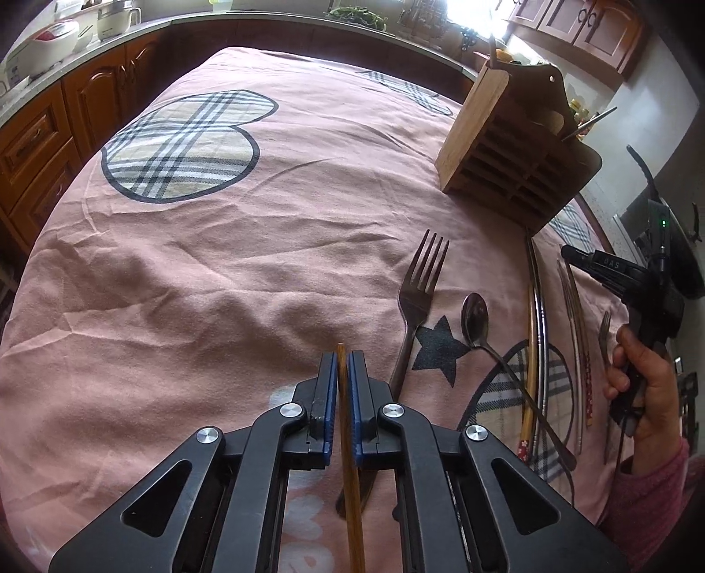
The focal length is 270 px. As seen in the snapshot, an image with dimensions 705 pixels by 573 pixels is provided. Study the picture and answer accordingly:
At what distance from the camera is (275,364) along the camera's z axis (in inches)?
4.82

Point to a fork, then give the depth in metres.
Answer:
(419, 287), 0.168 metres

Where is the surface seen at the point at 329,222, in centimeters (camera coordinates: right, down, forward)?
(-0.6, -4.3, 17.2)

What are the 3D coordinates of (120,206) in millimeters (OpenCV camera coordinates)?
(-148, -56, 133)

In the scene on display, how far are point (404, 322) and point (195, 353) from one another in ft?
0.369

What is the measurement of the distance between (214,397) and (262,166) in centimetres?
16.0

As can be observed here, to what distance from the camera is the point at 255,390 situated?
115mm

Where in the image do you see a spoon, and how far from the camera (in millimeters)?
(476, 321), 166 millimeters

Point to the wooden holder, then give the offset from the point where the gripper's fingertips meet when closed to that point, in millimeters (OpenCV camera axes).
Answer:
(520,149), offset (163, -160, 50)

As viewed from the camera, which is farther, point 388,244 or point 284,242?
point 388,244

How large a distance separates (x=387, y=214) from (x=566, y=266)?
0.863 feet

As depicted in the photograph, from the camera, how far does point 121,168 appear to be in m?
0.149

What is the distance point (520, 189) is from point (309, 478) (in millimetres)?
294

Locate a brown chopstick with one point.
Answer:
(347, 462)

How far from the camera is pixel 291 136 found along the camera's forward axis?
0.214m

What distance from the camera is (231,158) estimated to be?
180 millimetres

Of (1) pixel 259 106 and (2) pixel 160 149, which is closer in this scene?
(2) pixel 160 149

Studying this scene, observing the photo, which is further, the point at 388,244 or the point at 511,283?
the point at 511,283

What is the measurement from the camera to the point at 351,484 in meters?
0.090

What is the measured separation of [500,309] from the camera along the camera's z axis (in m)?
0.181

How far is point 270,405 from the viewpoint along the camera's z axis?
114 mm
